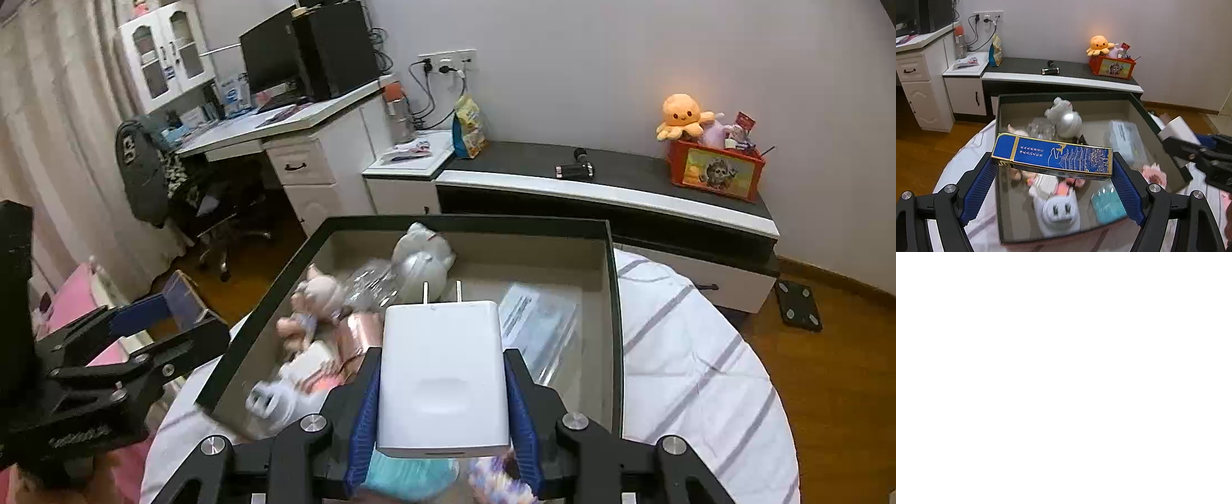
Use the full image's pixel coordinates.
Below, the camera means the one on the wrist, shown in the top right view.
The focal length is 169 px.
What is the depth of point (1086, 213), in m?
0.191
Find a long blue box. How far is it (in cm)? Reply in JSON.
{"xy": [1052, 157], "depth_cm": 10.1}
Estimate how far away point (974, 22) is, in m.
1.103
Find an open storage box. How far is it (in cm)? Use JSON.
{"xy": [1136, 100], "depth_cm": 32.6}
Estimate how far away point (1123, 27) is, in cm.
119.0
